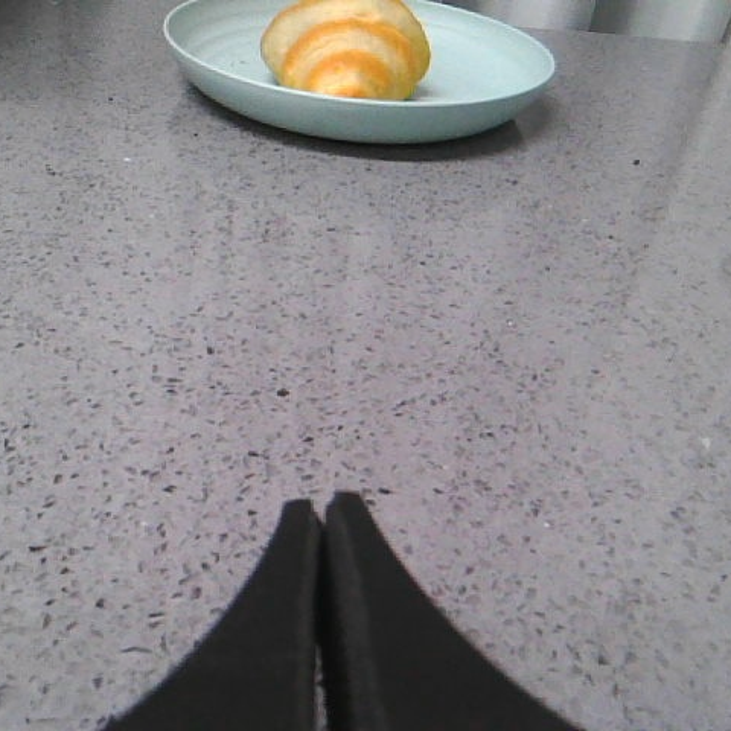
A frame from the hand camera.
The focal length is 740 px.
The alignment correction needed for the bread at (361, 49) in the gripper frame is 19 mm to the right and 79 mm up.
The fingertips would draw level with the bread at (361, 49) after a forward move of 274 mm.
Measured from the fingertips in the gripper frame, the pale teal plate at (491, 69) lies 98 mm to the right, 70 mm up and 358 mm forward.
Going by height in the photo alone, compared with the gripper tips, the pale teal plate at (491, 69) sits higher.
